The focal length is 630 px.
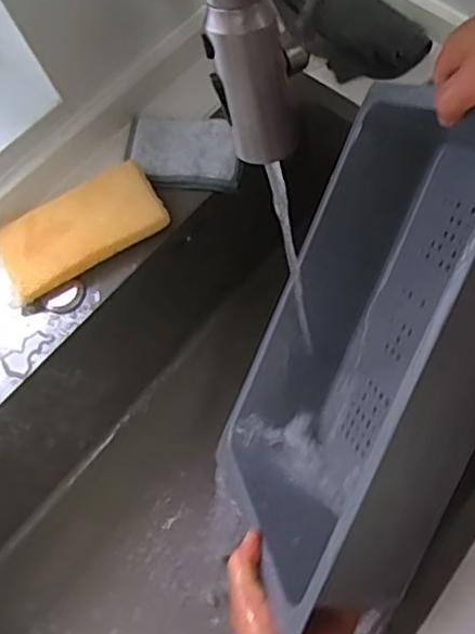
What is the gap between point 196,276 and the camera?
923 millimetres

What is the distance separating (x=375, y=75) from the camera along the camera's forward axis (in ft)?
2.14

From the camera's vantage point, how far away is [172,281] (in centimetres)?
91.8

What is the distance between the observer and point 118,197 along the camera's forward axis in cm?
60.8

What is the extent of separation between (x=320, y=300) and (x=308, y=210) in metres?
0.16

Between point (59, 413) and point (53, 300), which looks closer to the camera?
point (53, 300)

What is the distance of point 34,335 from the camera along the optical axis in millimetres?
614

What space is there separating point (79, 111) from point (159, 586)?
49.5 cm

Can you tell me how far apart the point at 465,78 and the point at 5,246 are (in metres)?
0.44

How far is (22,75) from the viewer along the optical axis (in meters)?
0.62

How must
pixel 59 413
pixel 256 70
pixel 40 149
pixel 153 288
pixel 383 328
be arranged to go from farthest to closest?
pixel 153 288 > pixel 59 413 > pixel 40 149 > pixel 383 328 > pixel 256 70

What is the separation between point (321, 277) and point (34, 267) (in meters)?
0.26

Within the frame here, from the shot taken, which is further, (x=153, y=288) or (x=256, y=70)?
(x=153, y=288)

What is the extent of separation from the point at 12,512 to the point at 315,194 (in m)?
0.48

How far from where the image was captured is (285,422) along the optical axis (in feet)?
2.06

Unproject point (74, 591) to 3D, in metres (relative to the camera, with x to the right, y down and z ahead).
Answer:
(-0.165, 0.288, 0.753)

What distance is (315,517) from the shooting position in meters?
0.54

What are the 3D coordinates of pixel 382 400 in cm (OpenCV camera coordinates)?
(13.0, 7.1, 54.8)

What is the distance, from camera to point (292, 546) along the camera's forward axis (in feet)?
1.64

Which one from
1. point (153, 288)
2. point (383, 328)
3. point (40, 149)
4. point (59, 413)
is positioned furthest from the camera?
point (153, 288)

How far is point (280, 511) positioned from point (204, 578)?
228 mm

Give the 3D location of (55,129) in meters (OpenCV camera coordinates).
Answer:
(-0.169, -0.184, 0.634)

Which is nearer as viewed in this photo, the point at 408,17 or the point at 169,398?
the point at 408,17
